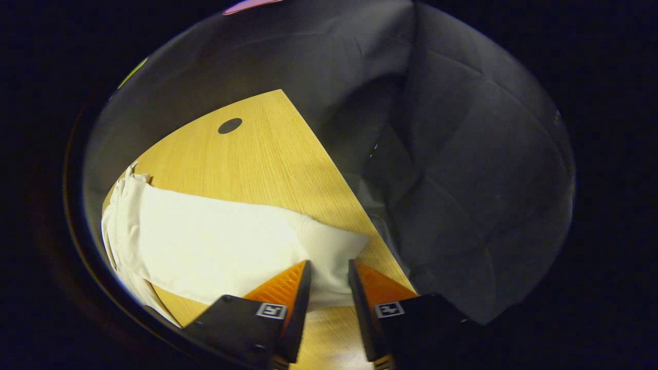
What's the distance to point 455,228 from the camera position? (in cm) -> 32.3 centimetres
Estimate the distance from the camera to point 431,204. (in cm) -> 39.3 centimetres
So how much further back is point 455,144 than point 220,263, then? (in cm) -> 16.4 centimetres
Which one is closer up, point 255,302 or point 427,111? -> point 255,302
